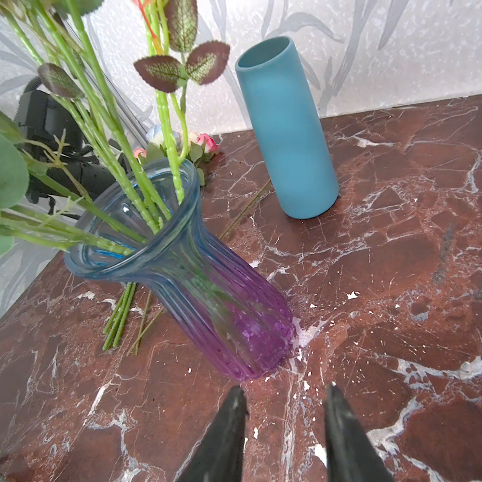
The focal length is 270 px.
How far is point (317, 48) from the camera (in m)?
0.546
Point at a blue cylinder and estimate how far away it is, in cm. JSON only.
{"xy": [270, 72], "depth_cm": 28.6}
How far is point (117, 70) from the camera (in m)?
0.734
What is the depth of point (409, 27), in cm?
47.3
